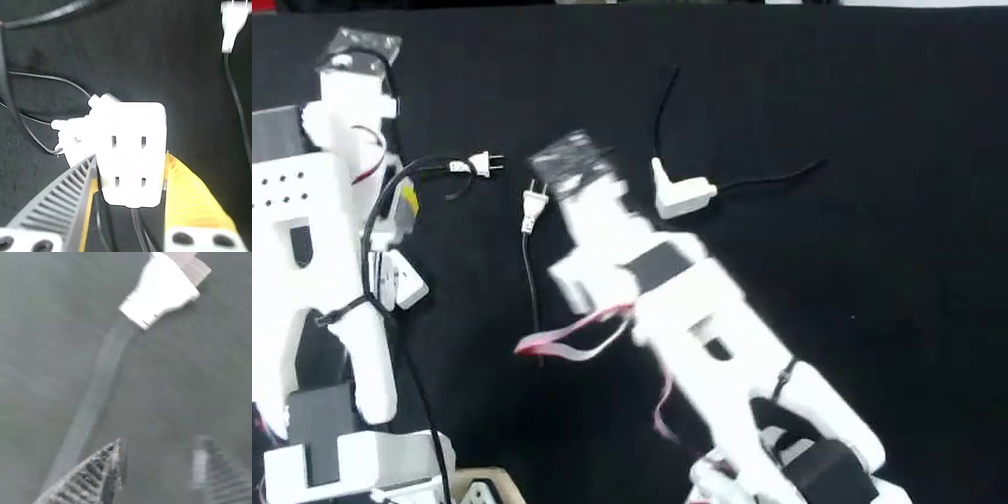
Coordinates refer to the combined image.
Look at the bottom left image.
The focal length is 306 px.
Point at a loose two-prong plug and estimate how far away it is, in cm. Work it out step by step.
Pixel: (160, 285)
Edges: (141, 273), (189, 302)
Span in the image = √((189 - 141)² + (302 - 273)²) = 56 px
Actual span ≈ 3.4 cm
Depth = focal length · actual span / span in the image = 306 · 3.4 / 56 = 18.6 cm
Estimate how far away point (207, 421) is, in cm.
18.4
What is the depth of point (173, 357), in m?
0.186
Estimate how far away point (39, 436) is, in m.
0.187
